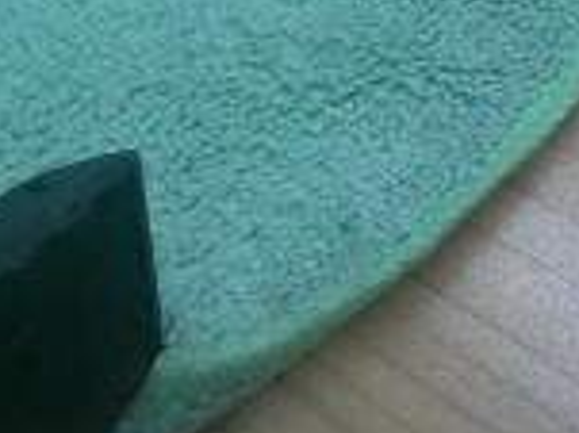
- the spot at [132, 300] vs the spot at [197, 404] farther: spot at [197, 404]
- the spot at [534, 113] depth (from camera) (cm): 11.6
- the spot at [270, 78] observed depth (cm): 12.8
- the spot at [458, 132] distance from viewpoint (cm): 11.8
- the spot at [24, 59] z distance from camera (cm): 12.6
